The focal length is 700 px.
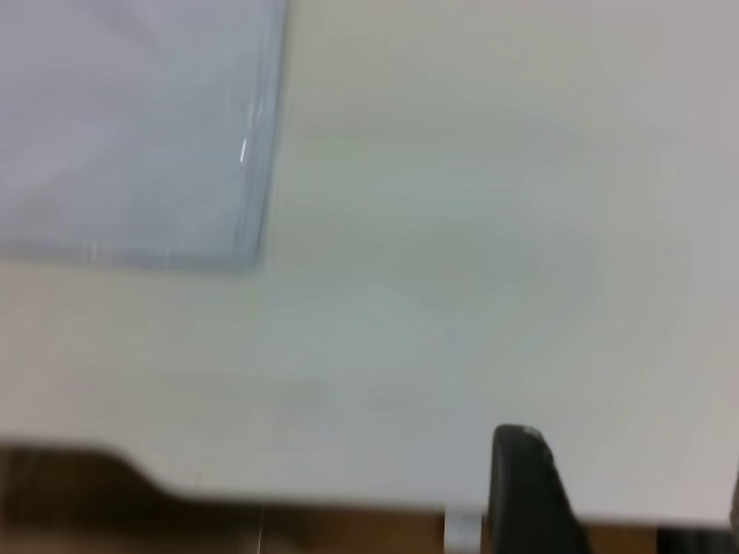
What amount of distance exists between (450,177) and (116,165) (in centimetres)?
24.2

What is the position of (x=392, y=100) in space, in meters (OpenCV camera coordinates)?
(0.022, -0.137, 0.530)

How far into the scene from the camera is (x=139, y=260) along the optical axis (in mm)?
491

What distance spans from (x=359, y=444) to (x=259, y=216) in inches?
6.89

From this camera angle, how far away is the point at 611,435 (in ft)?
1.497

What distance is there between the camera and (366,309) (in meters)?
0.482

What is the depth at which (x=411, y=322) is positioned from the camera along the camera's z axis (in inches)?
18.87

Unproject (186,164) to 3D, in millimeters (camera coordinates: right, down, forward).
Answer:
(-128, -86, 511)

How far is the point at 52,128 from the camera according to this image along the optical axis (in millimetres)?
517

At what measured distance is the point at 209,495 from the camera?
44.4cm

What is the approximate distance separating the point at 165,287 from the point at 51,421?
0.111 metres

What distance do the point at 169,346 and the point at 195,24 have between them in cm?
25.0

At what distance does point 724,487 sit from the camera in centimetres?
44.5

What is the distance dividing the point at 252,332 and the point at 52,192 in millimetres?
178

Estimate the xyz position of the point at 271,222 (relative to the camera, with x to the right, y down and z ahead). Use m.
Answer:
(-0.065, -0.043, 0.500)

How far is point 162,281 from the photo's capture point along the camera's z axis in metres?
0.486

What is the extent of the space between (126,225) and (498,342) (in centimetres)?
27.1

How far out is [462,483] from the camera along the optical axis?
0.445 meters
